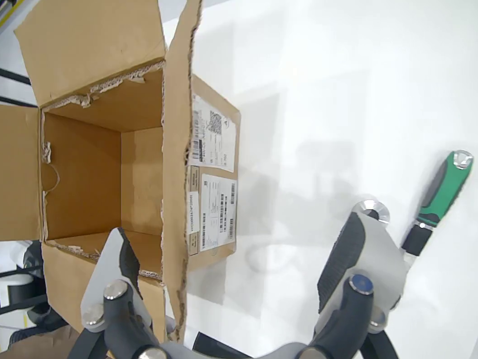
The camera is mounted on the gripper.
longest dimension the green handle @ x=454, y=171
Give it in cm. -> 8.7 cm
